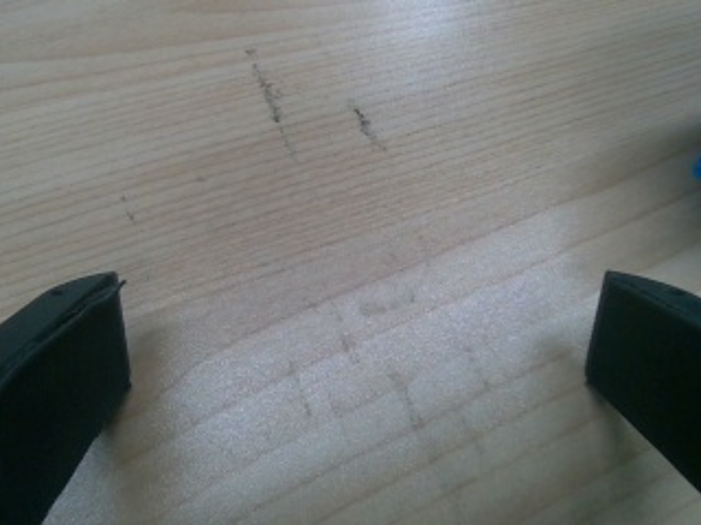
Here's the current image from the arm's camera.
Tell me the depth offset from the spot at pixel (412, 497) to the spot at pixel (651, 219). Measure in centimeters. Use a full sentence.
The depth of the spot at pixel (651, 219) minus the depth of the spot at pixel (412, 497) comes out to 3.2 centimeters.
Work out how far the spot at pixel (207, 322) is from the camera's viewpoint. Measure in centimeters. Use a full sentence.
Along the camera's viewing axis, the spot at pixel (207, 322) is 9.9 centimeters out.
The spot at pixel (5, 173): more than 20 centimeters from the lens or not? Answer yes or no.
no
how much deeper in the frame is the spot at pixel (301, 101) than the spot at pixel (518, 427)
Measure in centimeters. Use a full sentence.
Along the optical axis, the spot at pixel (301, 101) is offset behind the spot at pixel (518, 427) by 3.3 centimeters.
